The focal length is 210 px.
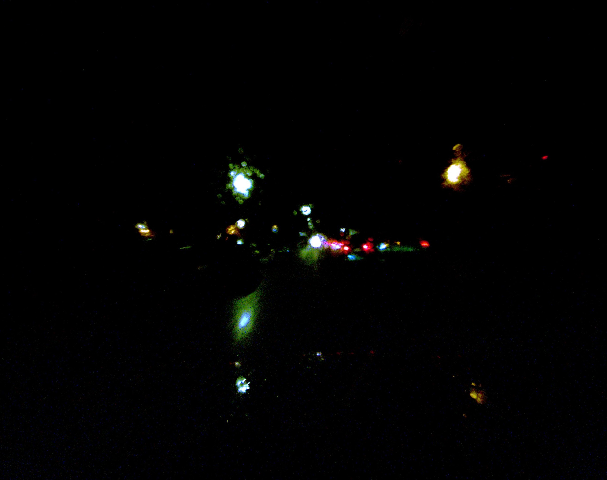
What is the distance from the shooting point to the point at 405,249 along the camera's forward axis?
868 inches

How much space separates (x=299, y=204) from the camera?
56.6 metres

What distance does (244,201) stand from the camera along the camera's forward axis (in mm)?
56559

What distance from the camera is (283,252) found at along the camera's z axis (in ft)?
79.8

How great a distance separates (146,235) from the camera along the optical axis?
58955mm

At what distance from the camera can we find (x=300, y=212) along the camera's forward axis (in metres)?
54.8

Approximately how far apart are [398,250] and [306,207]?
121 feet

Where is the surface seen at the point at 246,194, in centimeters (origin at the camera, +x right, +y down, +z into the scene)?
(-1603, -1326, 5900)

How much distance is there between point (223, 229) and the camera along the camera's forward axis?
5742 centimetres

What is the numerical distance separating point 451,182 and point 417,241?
1315 cm

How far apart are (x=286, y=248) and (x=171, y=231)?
49229 mm

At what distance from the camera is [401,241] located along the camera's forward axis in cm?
2339

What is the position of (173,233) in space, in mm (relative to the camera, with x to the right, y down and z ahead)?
(-36331, -2448, 58890)

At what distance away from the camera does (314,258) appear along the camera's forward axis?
61.0 ft

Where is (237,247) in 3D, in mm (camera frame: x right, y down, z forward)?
(-2939, 211, 9322)

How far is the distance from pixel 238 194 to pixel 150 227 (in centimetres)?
2594
